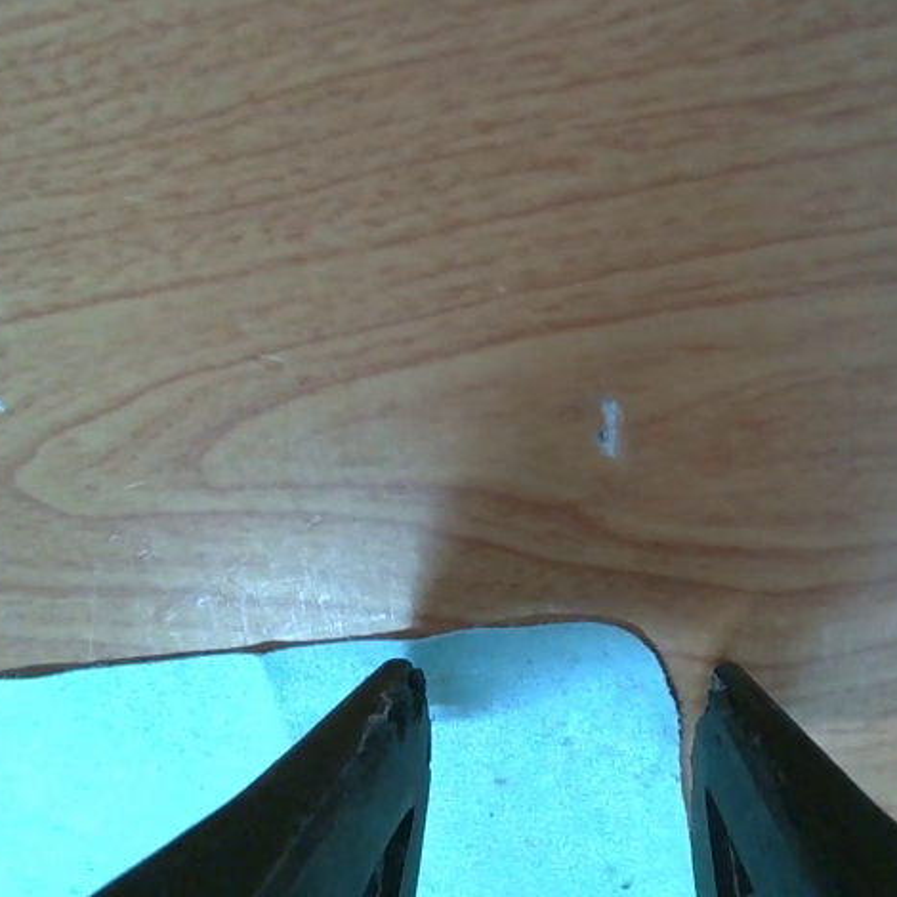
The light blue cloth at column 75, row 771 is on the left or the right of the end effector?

left

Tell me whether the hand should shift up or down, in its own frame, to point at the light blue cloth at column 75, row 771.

down

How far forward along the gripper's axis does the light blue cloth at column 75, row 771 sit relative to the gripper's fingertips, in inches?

0.2

